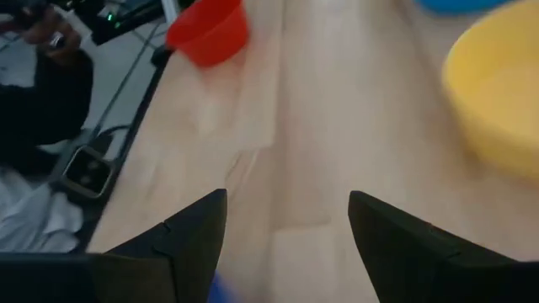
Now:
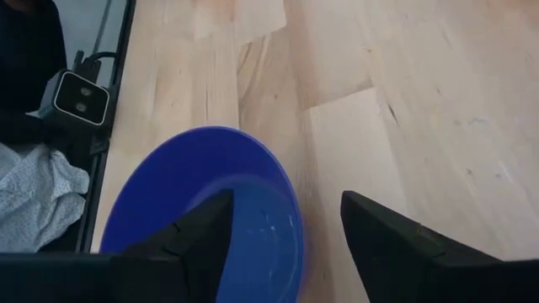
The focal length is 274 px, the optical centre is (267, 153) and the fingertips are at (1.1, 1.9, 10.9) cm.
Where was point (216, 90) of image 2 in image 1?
[206, 188]
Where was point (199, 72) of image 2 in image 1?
[194, 166]
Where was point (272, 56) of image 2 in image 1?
[256, 171]
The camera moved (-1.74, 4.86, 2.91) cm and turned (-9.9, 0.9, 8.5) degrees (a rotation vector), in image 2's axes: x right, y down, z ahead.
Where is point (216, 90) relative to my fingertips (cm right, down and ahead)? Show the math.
In image 1: (206, 188)
Lens distortion: small
With the camera's turn undone = (206, 188) rotated by (9.9, -0.9, -8.5) degrees = (204, 150)
Disparity in y = 150 - 90 = 60 px
Pixels from centre = 150 - 153 = -3 px
Depth = (focal length · move down - pixels from centre · move ahead) / disparity = (274 · 4.86 - (-3) · 2.91) / 60 = (1331.64 - (-8.73)) / 60 = 1340.37 / 60 = 22.3 cm
Right of the camera = (x - centre x) · depth / focal length = (216 - 267) · 22.3 / 274 = -4.2 cm
Down from the camera = (y - centre y) · depth / focal length = (90 - 153) · 22.3 / 274 = -5.1 cm
From the fingertips = (right, down, depth) - fingertips = (-4.2, -5.1, 22.3) - (1.1, 1.9, 10.9) = (-5.3, -7.0, 11.4) cm
Between the fingers? no
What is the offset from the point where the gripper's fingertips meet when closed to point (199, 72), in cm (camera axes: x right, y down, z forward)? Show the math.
In image 1: (194, 166)
Lens distortion: small
With the camera's turn undone = (194, 166) rotated by (9.9, -0.9, -8.5) degrees = (188, 130)
Disparity in y = 130 - 72 = 58 px
Pixels from centre = 130 - 153 = -23 px
Depth = (focal length · move down - pixels from centre · move ahead) / disparity = (274 · 4.86 - (-23) · 2.91) / 58 = (1331.64 - (-66.93)) / 58 = 1398.57 / 58 = 24.1 cm
Right of the camera = (x - centre x) · depth / focal length = (199 - 267) · 24.1 / 274 = -6.0 cm
Down from the camera = (y - centre y) · depth / focal length = (72 - 153) · 24.1 / 274 = -7.1 cm
From the fingertips = (right, down, depth) - fingertips = (-6.0, -7.1, 24.1) - (1.1, 1.9, 10.9) = (-7.1, -9.0, 13.2) cm
Between the fingers? no
